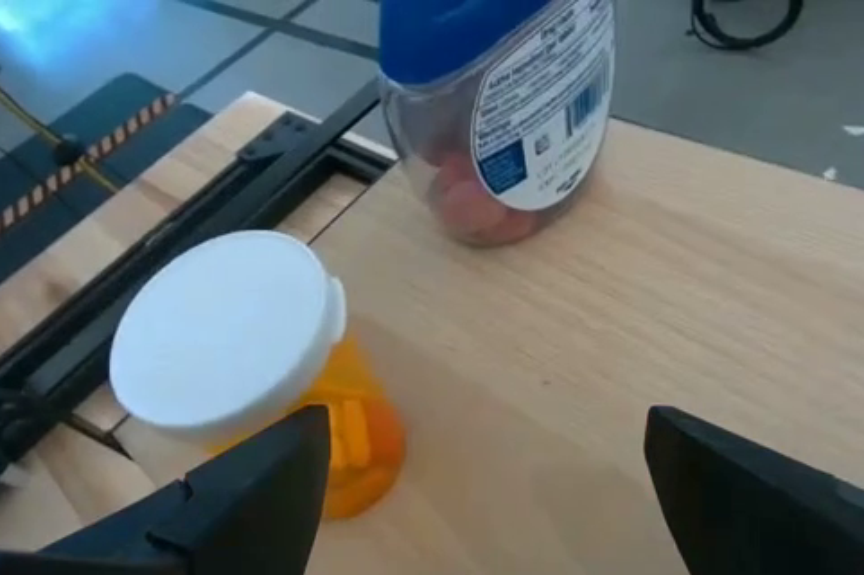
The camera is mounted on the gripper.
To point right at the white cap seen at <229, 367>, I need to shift 5 cm left and 1 cm up.
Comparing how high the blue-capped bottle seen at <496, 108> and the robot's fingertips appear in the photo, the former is higher.
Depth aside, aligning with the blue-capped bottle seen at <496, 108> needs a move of 0 cm right and 6 cm up.
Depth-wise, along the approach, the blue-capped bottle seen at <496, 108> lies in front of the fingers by 7 cm.
